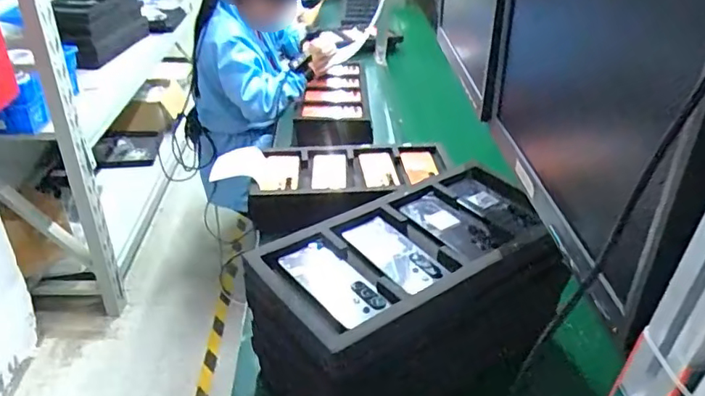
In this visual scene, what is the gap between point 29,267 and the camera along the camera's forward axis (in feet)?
5.84

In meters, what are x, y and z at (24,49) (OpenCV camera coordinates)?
(-0.951, -0.430, 1.557)

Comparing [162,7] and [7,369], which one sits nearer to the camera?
[7,369]

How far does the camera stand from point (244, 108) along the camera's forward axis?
1.60 meters

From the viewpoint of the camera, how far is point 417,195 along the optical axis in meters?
0.93

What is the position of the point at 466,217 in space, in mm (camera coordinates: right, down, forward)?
(185, 31, 870)

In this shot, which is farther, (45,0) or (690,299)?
(45,0)

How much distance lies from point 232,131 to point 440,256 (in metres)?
1.12

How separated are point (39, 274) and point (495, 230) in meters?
1.62

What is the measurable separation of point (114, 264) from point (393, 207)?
1.28 m

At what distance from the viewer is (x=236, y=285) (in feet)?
6.83

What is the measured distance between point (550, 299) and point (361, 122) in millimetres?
903

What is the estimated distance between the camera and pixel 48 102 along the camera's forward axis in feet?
4.87

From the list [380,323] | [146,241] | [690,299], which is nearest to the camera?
[690,299]

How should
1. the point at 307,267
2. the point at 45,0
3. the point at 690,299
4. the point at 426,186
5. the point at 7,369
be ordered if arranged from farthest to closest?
the point at 7,369 → the point at 45,0 → the point at 426,186 → the point at 307,267 → the point at 690,299

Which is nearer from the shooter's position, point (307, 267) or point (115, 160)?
point (307, 267)

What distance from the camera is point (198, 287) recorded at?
6.867ft

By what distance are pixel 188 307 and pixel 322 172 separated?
0.95m

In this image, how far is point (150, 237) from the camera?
2212 millimetres

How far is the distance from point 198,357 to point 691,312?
5.661 ft

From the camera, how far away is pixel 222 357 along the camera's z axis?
1.98 m

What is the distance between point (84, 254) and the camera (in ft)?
5.77

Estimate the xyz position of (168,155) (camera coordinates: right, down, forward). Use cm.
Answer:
(-88.0, -20.3, 257.1)
